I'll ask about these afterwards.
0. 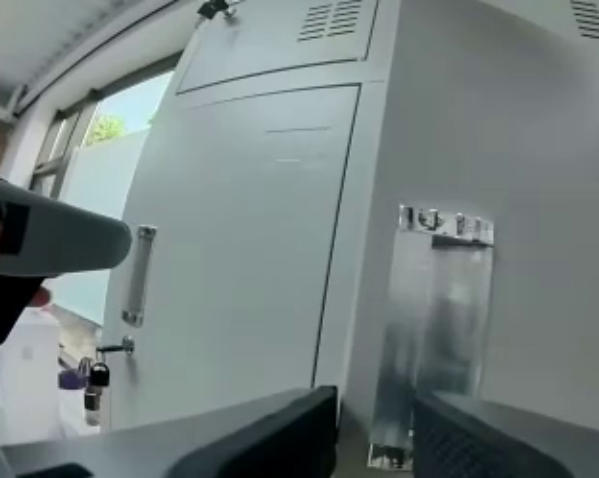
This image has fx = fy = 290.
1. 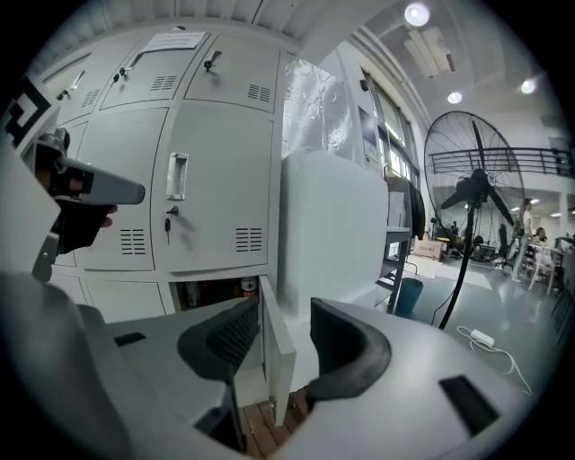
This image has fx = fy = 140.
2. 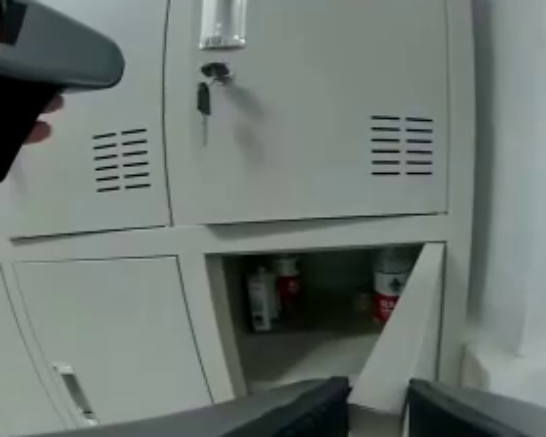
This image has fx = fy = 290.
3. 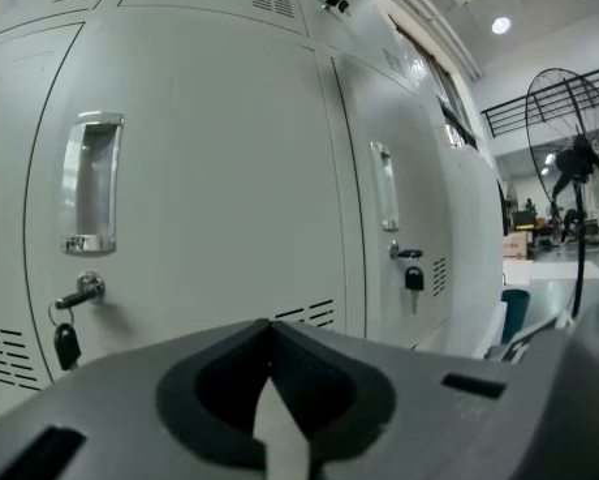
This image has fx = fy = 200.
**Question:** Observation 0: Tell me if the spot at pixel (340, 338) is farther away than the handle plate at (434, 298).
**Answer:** Yes

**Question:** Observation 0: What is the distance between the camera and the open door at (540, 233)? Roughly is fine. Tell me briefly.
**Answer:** Around 10 cm.

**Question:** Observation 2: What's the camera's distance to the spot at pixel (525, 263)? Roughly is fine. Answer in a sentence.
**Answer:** It's about 22 cm away.

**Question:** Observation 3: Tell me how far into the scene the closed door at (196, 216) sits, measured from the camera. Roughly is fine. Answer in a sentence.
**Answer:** The camera is 13 cm from the closed door at (196, 216).

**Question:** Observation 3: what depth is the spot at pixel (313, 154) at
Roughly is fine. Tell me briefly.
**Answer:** Somewhere near 19 cm.

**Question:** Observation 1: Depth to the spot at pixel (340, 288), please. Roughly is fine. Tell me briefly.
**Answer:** Around 44 cm.

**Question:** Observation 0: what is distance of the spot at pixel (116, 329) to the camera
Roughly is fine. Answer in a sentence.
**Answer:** I'd estimate 32 cm.

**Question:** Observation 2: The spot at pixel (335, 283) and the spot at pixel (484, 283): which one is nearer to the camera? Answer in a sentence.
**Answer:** The spot at pixel (484, 283) is closer to the camera.

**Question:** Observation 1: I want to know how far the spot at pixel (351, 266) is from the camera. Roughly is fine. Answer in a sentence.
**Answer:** The camera is 46 cm from the spot at pixel (351, 266).

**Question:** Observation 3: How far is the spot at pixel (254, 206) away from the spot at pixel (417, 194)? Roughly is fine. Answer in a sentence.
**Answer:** It comes to 26 cm.

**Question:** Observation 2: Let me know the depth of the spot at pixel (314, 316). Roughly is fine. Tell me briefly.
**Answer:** Roughly 56 cm from the viewpoint.

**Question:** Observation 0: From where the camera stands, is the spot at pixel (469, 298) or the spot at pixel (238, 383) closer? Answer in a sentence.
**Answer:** The spot at pixel (469, 298) is closer to the camera.

